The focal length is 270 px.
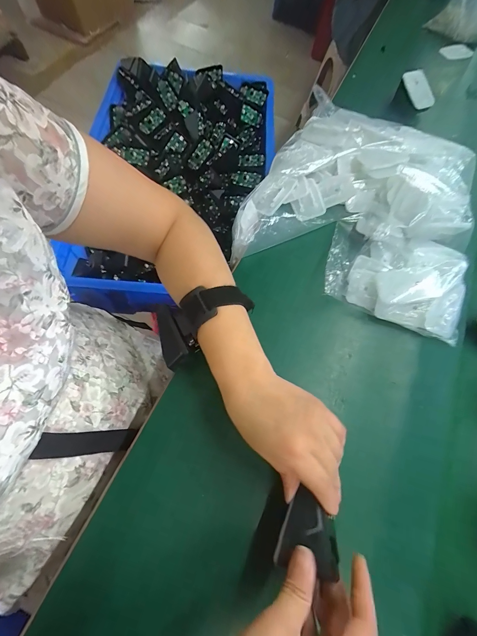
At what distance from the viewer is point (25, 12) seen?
1279 millimetres

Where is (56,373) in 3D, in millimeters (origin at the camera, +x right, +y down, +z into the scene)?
(-140, 43, 211)

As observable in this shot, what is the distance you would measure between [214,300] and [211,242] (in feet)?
0.24

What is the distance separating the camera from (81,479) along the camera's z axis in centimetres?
28.6

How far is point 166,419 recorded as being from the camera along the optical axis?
0.30 meters

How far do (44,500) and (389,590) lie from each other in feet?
1.08

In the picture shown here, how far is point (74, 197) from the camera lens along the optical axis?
0.20 m

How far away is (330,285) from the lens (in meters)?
0.35

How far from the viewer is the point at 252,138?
595 millimetres

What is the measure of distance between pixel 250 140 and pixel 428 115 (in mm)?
327

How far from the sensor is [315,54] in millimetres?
1290

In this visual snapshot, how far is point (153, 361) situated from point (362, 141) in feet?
1.46

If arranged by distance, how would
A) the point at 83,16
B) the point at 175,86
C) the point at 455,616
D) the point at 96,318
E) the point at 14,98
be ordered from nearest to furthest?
the point at 14,98 → the point at 455,616 → the point at 96,318 → the point at 175,86 → the point at 83,16

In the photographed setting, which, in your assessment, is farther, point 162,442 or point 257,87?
point 257,87

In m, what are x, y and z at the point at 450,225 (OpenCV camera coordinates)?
(0.262, -0.114, 0.337)

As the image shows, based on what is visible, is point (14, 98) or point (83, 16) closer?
point (14, 98)

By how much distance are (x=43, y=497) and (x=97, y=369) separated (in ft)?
0.42

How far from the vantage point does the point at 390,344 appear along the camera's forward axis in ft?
1.06

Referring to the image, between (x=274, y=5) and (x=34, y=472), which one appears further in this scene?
(x=274, y=5)

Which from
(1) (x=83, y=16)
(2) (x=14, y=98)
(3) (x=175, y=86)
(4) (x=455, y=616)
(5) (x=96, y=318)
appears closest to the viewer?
(2) (x=14, y=98)

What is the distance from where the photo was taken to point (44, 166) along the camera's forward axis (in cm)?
18.0

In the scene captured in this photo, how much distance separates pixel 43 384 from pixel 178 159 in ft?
1.69

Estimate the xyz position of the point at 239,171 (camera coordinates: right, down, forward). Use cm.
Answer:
(0.2, -30.2, 56.4)
